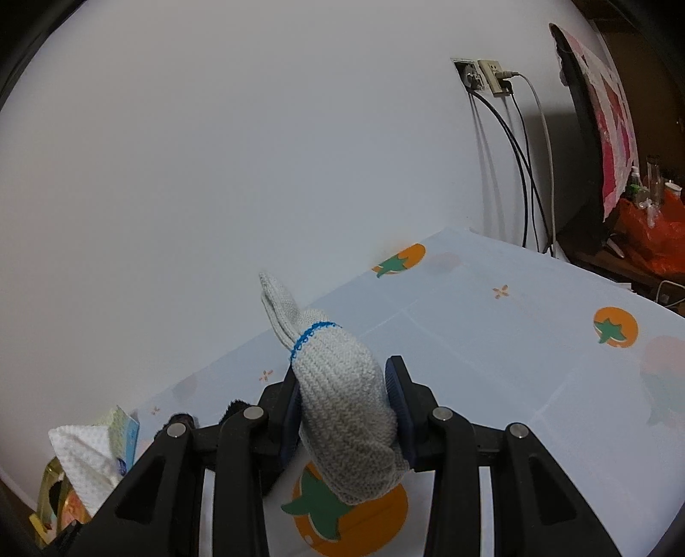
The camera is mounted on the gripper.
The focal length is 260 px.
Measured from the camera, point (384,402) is 0.098m away.
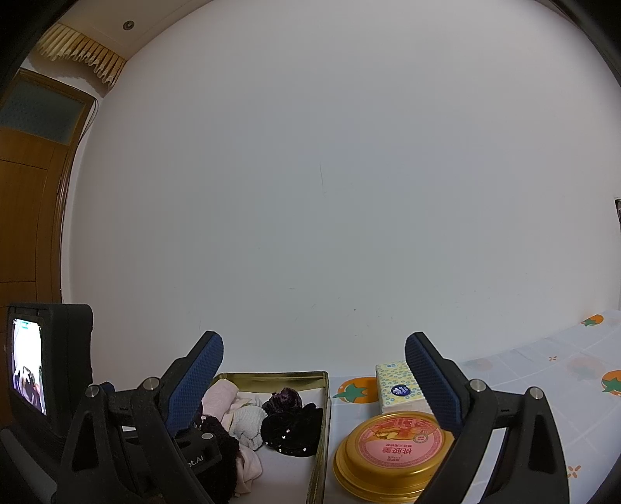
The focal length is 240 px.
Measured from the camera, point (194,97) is 0.430m away.
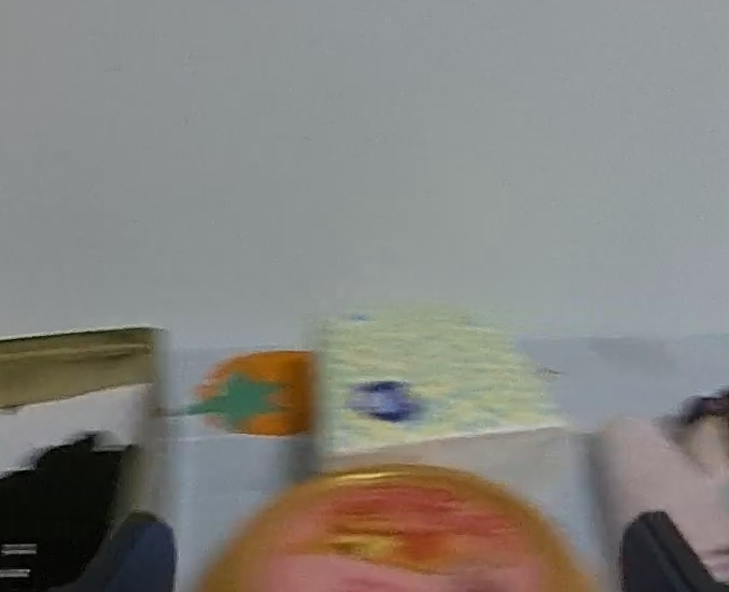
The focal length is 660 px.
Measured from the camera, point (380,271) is 0.376m away.
